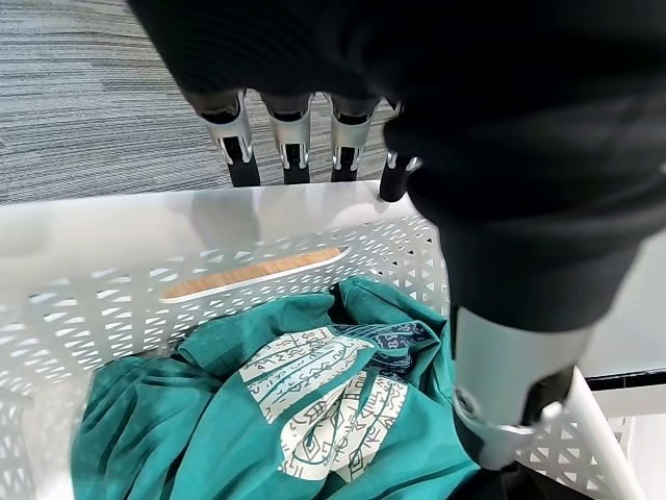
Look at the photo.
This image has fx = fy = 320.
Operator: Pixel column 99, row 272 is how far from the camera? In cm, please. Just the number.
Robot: 10.1
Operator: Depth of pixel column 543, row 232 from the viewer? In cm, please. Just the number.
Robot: 5.7
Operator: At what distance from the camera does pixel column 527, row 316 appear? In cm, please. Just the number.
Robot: 6.6
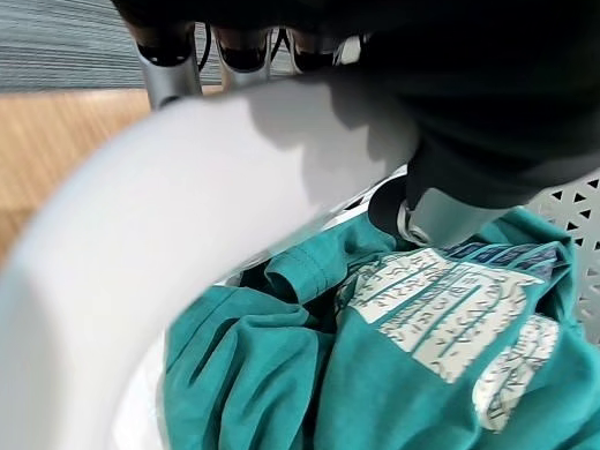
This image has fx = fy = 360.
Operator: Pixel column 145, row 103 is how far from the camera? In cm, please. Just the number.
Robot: 27.3
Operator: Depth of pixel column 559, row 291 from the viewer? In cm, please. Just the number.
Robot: 19.9
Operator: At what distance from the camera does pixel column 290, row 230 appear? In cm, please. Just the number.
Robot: 7.8
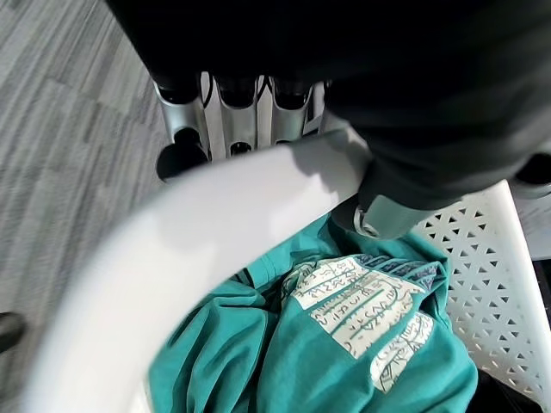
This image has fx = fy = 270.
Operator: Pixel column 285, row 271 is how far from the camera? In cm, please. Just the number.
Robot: 20.2
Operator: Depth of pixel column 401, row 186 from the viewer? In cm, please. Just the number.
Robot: 7.8
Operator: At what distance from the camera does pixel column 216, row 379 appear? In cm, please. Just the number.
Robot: 14.2
